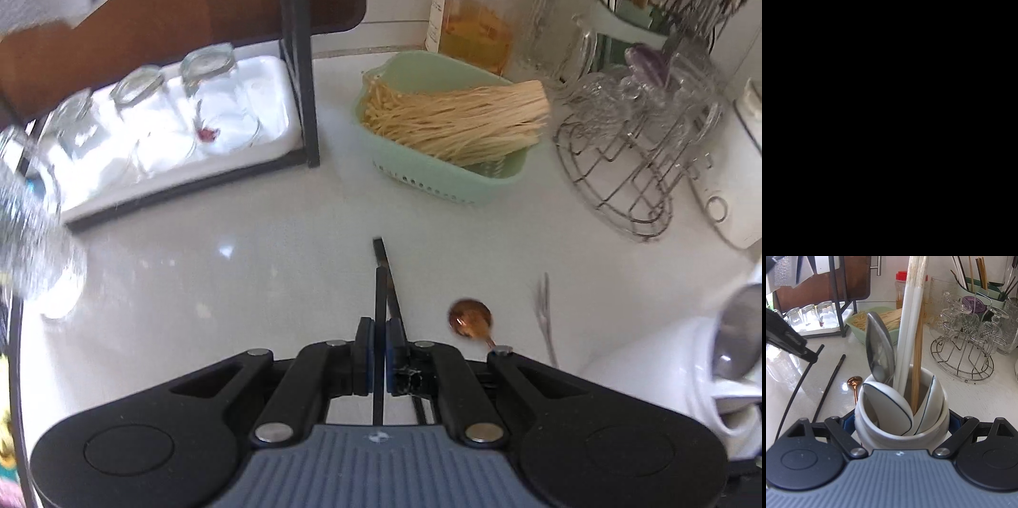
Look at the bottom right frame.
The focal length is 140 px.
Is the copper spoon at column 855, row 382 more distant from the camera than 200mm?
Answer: Yes
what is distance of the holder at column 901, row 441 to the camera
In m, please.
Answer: 0.078
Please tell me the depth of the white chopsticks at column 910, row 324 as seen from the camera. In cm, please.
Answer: 8.1
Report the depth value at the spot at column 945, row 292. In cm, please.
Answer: 30.1
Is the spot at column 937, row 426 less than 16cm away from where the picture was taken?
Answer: Yes
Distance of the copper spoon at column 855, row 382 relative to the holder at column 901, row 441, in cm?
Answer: 20.9
